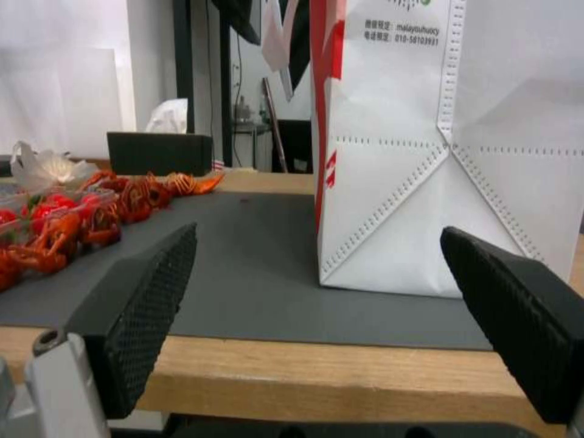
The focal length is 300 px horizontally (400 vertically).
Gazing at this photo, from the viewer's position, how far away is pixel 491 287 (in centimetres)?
9.0

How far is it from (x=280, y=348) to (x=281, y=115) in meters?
2.92

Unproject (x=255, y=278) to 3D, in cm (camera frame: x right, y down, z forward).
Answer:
(-3.2, 4.2, 26.7)

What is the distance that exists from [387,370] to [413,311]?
0.07 m

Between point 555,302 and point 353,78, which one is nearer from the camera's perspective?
point 555,302

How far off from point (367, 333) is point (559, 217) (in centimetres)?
16.8

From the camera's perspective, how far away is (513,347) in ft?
0.26

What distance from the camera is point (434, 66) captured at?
21.6cm

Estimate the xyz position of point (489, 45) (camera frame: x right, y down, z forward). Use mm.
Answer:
(146, -94, 209)

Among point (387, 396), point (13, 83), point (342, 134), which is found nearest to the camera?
point (387, 396)

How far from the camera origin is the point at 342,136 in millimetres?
227

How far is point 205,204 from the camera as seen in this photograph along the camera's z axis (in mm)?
497

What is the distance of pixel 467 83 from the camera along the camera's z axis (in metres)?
0.22

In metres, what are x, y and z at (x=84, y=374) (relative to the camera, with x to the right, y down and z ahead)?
(-0.044, 0.025, 0.062)

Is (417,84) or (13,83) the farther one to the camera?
(13,83)

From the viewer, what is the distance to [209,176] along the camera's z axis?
760mm

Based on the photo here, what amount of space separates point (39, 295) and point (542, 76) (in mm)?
402

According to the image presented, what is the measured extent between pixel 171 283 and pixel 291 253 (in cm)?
22.9

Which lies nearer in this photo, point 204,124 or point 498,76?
point 498,76

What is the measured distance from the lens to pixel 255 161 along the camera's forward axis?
6.856 feet

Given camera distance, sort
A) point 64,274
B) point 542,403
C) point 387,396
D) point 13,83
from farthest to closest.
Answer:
point 13,83, point 64,274, point 387,396, point 542,403

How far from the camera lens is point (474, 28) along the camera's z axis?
0.21 metres

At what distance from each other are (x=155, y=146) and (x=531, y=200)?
2.416 feet
